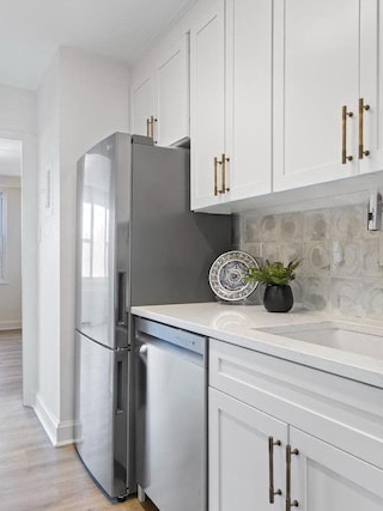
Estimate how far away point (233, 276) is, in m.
2.14
